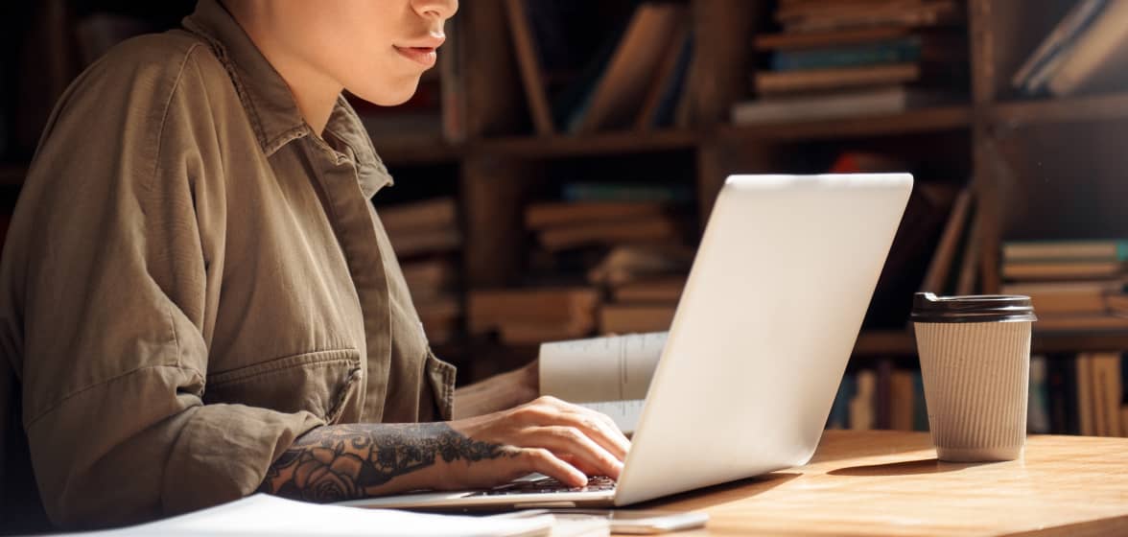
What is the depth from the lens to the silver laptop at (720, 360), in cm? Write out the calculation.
Opposite edges: (367, 502), (913, 181)
Physical size across the view ≈ 43.6 cm
Size in pixels = √((913 − 367)² + (502 − 181)²) = 633 px
Focal length ≈ 2240 px
Depth = focal length × physical size ÷ size in pixels = 2240 × 43.6 ÷ 633 = 154.3 cm
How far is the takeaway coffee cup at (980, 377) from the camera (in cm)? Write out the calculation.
Opposite edges: (972, 295), (972, 463)
Physical size across the view ≈ 12.8 cm
Size in pixels = 463 − 295 = 168 px
Depth = focal length × physical size ÷ size in pixels = 2240 × 12.8 ÷ 168 = 170.7 cm
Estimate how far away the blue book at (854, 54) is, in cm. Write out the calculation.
Opposite edges: (770, 63), (922, 48)
Physical size across the view ≈ 20.6 cm
Size in pixels = √((922 − 770)² + (63 − 48)²) = 153 px
Depth = focal length × physical size ÷ size in pixels = 2240 × 20.6 ÷ 153 = 301.6 cm
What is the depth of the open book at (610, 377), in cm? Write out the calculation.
Opposite edges: (537, 360), (659, 360)
Physical size across the view ≈ 10.7 cm
Size in pixels = 659 − 537 = 122 px
Depth = focal length × physical size ÷ size in pixels = 2240 × 10.7 ÷ 122 = 196.5 cm
